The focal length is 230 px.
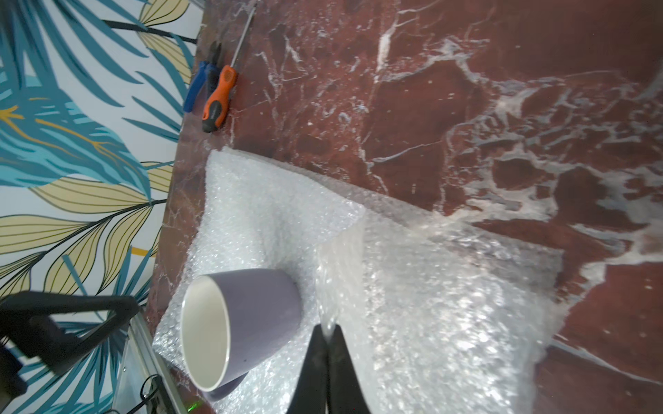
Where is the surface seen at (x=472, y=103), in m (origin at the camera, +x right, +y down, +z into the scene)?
(0.111, -0.071, 0.176)

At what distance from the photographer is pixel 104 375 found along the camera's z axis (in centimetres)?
60.3

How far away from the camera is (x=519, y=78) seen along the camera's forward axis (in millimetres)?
160

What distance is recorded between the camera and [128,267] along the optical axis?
1.889 feet

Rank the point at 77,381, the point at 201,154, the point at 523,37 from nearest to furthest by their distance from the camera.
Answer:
1. the point at 523,37
2. the point at 201,154
3. the point at 77,381

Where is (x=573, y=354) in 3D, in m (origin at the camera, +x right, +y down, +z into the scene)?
(0.142, 0.081, 0.133)

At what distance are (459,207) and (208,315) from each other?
25.1cm

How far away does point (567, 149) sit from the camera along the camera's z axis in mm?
142

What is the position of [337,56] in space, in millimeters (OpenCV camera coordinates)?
(13, -154, 260)

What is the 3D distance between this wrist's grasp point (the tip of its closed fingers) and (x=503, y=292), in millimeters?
118

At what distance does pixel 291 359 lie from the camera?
243 mm

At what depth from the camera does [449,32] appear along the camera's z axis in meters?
0.19

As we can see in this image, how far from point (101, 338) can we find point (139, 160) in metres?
0.47

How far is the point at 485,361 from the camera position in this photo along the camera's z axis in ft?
0.47

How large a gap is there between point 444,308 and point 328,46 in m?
0.27

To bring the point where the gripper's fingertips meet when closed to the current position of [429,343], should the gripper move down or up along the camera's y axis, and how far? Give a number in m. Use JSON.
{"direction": "down", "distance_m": 0.042}

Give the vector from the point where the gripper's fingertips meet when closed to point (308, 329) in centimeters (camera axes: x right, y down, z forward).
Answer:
(-1.8, 7.0, 14.4)

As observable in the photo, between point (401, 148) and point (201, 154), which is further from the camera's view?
point (201, 154)

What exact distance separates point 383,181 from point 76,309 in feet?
0.85

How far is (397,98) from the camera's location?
0.21 meters

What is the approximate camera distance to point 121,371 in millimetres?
611

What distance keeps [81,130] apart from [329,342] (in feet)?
2.08

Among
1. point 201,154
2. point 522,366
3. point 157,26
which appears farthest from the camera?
point 157,26

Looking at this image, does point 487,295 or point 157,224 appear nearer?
point 487,295

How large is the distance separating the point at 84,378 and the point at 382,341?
802 millimetres

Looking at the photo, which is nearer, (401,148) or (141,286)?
(401,148)

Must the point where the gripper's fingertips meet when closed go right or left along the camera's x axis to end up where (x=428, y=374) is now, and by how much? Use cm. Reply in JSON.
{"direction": "right", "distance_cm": 7.2}
